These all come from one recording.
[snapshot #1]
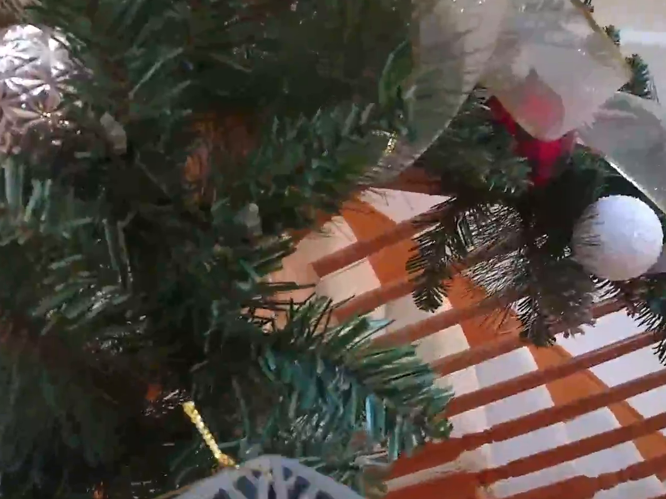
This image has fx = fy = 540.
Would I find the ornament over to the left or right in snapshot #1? Right
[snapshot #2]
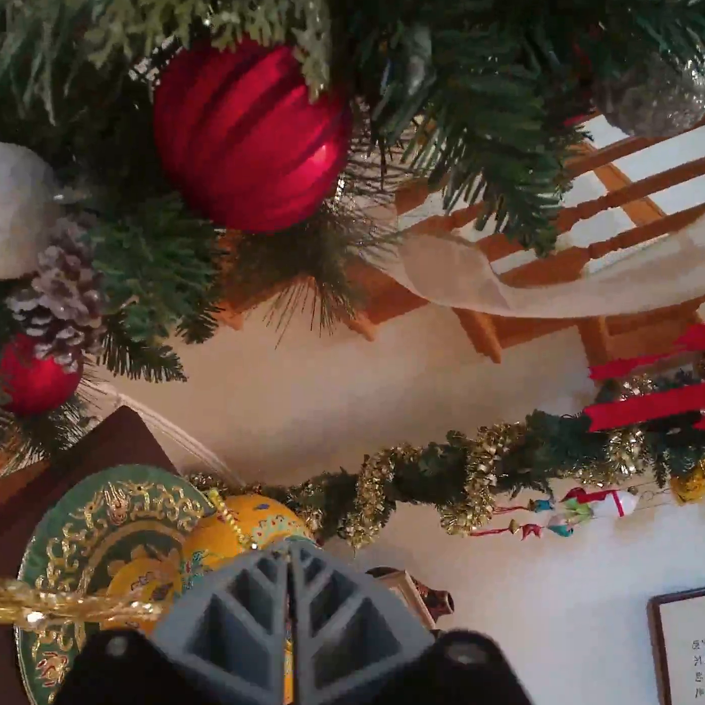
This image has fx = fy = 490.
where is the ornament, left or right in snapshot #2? Left
